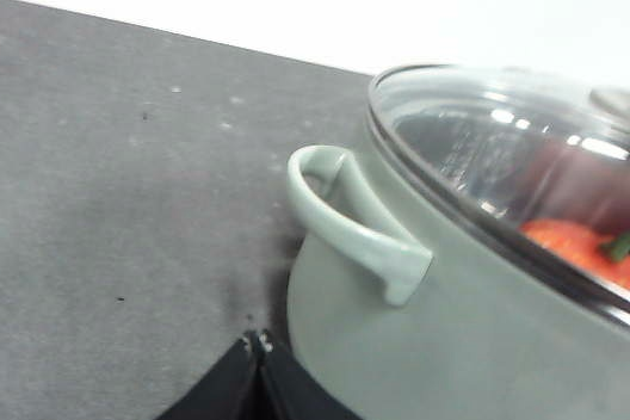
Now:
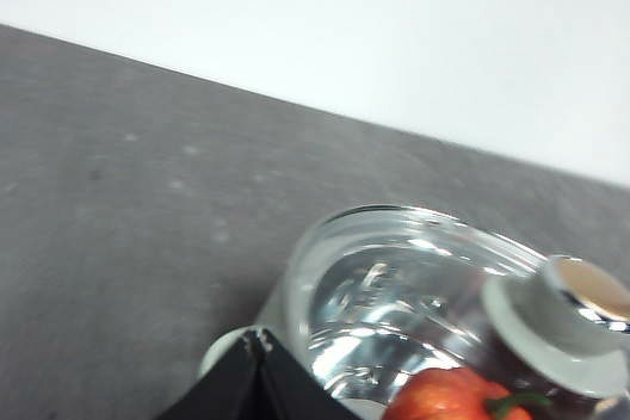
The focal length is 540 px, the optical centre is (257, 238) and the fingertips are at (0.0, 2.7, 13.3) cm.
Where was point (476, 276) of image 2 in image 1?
[558, 150]
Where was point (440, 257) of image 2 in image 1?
[519, 130]
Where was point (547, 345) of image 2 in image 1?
out of view
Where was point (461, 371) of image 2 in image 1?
[564, 221]
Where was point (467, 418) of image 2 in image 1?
[580, 254]
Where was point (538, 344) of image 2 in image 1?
out of view
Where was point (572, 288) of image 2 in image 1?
out of view
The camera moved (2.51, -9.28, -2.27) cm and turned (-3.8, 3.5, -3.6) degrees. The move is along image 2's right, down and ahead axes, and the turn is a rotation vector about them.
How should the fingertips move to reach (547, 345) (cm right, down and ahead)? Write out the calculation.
In image 1: out of view, so can't triangulate
Estimated depth ≈ 23.4 cm
Right of the camera ≈ 12.4 cm
Down from the camera ≈ 4.6 cm
From the fingertips = (right, down, depth) − fingertips = (12.4, 4.6, 23.4) − (0.0, 2.7, 13.3) = (12.4, 1.9, 10.1) cm
Is that point where the fingertips would close? no
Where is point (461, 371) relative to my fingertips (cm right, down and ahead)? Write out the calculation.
In image 1: (564, 221)
Lens distortion: small
Without the rotation = (564, 221) rotated by (3.8, -3.5, 3.6) degrees = (524, 204)
Shift in y = 204 − 371 = -167 px
Pixels from centre = 204 − 238 = -34 px
Depth = (focal length × move down − pixels from centre × move ahead) / shift = (540 × (-9.28) − (-34) × (-2.27)) / (-167) = (-5011.2 − 77.18) / (-167) = -5088.38 / (-167) = 30.5 cm
Right of the camera = (x − centre x) × depth / focal length = (461 − 257) × 30.5 / 540 = 11.5 cm
Down from the camera = (y − centre y) × depth / focal length = (371 − 238) × 30.5 / 540 = 7.5 cm
From the fingertips = (right, down, depth) − fingertips = (11.5, 7.5, 30.5) − (0.0, 2.7, 13.3) = (11.5, 4.8, 17.2) cm
Is that point where the fingertips would close? no
